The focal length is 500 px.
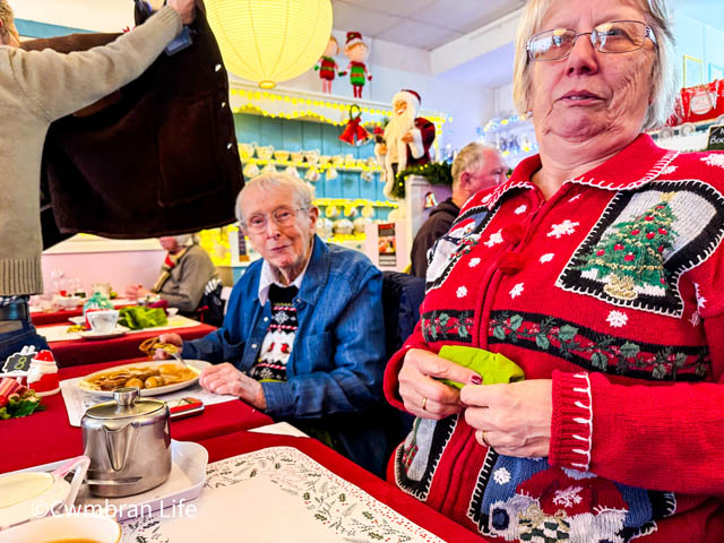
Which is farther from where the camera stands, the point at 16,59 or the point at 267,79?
the point at 267,79

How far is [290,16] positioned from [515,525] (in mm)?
2388

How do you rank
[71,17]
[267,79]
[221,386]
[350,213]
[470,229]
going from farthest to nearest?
[350,213]
[71,17]
[267,79]
[221,386]
[470,229]

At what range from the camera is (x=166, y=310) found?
9.70 feet

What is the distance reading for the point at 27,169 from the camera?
1.33m

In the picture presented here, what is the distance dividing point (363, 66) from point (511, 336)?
540 cm

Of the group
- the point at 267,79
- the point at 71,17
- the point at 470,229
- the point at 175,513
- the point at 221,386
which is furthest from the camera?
the point at 71,17

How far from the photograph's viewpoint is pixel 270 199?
5.70 feet

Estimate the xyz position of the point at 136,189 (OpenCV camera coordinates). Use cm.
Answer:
(-71, -26, 156)

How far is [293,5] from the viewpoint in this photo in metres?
2.37

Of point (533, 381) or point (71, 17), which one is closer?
point (533, 381)

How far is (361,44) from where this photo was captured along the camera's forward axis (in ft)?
17.7

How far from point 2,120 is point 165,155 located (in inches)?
15.9

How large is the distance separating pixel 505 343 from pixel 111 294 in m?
3.85

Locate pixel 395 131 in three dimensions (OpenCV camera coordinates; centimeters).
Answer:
(28, -116, 414)

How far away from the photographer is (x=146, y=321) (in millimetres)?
2439

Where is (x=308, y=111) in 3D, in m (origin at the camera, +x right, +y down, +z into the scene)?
(-0.60, -1.78, 5.53)

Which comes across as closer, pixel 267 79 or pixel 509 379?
pixel 509 379

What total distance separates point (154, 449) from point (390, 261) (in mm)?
3238

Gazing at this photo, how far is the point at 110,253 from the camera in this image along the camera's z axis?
4953mm

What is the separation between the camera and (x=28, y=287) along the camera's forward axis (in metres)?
1.32

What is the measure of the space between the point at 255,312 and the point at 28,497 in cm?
117

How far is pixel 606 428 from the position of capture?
0.65 metres
